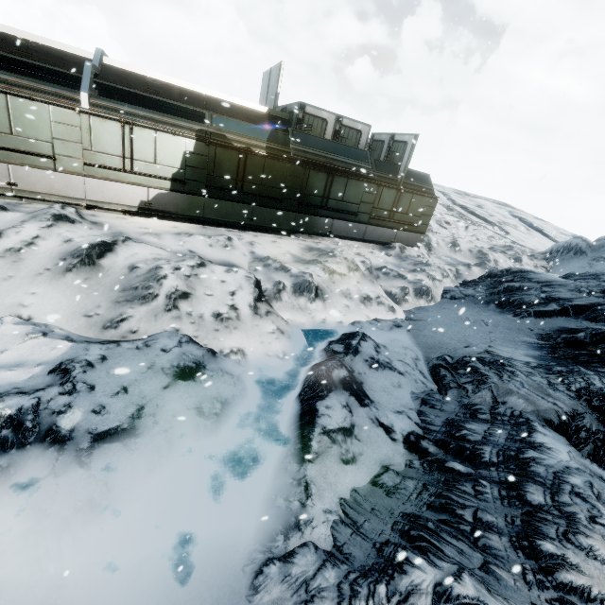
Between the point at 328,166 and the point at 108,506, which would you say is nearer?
the point at 108,506

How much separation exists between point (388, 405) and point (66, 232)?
8.52m

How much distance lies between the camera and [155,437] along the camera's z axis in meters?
4.29

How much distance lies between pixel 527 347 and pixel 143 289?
972cm

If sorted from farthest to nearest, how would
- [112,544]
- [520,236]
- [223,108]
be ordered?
[520,236] → [223,108] → [112,544]

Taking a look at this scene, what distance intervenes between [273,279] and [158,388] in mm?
4675

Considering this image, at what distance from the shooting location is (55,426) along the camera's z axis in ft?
12.7

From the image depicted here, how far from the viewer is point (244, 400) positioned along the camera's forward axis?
5359 mm

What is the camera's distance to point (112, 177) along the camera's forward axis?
31.9ft

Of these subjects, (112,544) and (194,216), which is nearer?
(112,544)

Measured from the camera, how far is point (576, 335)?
26.7ft

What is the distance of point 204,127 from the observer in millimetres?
10516

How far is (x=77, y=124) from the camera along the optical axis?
8.86 m

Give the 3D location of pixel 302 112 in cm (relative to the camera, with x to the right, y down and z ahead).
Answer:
(-2, -793, 1265)

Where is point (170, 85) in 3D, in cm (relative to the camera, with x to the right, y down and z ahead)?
(-496, -815, 1137)

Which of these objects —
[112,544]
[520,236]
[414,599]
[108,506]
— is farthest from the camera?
[520,236]

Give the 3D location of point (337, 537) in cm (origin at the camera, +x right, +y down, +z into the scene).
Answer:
(39, 266, 342)

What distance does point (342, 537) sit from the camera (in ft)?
11.2

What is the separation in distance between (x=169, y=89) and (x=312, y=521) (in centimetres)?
1397

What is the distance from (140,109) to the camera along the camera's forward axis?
9.71 meters

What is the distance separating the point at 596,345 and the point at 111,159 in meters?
14.4

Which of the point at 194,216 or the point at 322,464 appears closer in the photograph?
the point at 322,464

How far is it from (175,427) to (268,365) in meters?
2.27
